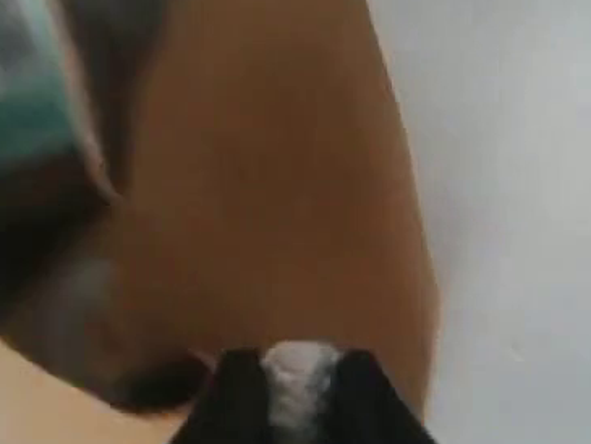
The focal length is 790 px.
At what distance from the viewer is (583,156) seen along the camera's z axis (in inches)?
17.71

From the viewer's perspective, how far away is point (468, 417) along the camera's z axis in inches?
15.09

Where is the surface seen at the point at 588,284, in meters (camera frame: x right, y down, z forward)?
(0.149, 0.031, 0.409)

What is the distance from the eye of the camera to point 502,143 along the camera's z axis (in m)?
0.467

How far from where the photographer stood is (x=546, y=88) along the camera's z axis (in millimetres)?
481

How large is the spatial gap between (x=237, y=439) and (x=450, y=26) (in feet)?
1.570

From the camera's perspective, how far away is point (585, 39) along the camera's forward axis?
0.492m

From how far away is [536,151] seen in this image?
459 mm

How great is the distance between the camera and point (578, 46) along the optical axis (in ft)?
1.609

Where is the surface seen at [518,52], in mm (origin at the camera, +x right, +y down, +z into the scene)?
(141, -107, 501)

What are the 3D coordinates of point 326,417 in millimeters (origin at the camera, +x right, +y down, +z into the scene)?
(4, 27, 110)

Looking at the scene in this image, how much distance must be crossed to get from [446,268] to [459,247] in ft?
0.050

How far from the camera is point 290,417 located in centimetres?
11.0

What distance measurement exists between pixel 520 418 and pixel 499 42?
0.246 metres

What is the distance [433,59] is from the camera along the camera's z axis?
51.8 centimetres
